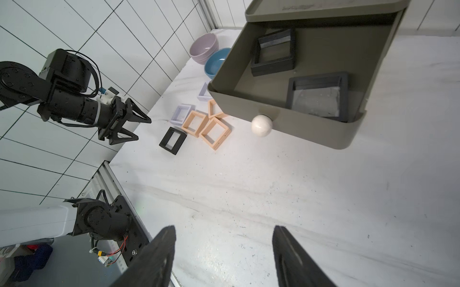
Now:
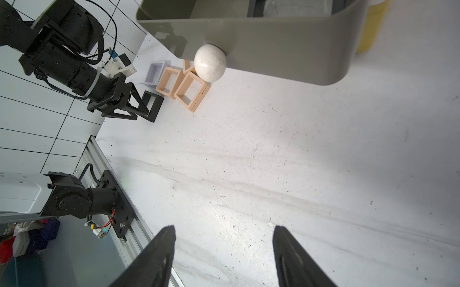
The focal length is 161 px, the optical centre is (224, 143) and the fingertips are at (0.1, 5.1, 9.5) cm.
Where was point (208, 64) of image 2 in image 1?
[263, 127]
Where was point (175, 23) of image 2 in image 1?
[238, 99]
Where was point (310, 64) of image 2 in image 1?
[331, 138]
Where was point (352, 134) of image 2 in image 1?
[349, 181]
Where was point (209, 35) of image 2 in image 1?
[262, 109]
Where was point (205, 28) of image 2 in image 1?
[260, 106]
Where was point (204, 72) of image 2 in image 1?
[259, 131]
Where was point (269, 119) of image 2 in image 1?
[283, 163]
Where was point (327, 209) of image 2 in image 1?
[334, 241]
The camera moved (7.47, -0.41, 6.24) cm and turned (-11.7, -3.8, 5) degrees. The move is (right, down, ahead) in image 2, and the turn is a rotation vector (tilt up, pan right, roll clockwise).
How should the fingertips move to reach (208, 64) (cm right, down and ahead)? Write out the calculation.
Match in image 1: (263, 127)
Lens distortion: small
Without the rotation = (263, 127) rotated by (11.7, 3.8, -5) degrees = (273, 88)
Disparity in x = 273 − 208 = 65 px
Pixels from centre = 273 − 224 = 49 px
Depth = (focal length × move right − pixels from centre × move ahead) ÷ disparity = (161 × 7.47 − 49 × 6.24) ÷ 65 = (1202.67 − 305.76) ÷ 65 = 896.91 ÷ 65 = 13.8 cm
Right of the camera ≈ -1.3 cm
Down from the camera ≈ -6.3 cm
From the fingertips = (right, down, depth) − fingertips = (-1.3, -6.3, 13.8) − (0.1, 5.1, 9.5) = (-1.4, -11.4, 4.3) cm
Would the fingertips close on that exact spot? no
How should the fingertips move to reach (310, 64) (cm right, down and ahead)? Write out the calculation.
Match in image 1: (331, 138)
Lens distortion: small
Without the rotation = (331, 138) rotated by (11.7, 3.8, -5) degrees = (349, 93)
Disparity in x = 349 − 310 = 39 px
Pixels from centre = 349 − 224 = 125 px
Depth = (focal length × move right − pixels from centre × move ahead) ÷ disparity = (161 × 7.47 − 125 × 6.24) ÷ 39 = (1202.67 − 780) ÷ 39 = 422.67 ÷ 39 = 10.8 cm
Right of the camera ≈ 5.8 cm
Down from the camera ≈ -5.0 cm
From the fingertips = (right, down, depth) − fingertips = (5.8, -5.0, 10.8) − (0.1, 5.1, 9.5) = (5.7, -10.1, 1.3) cm
Would the fingertips close on that exact spot? no
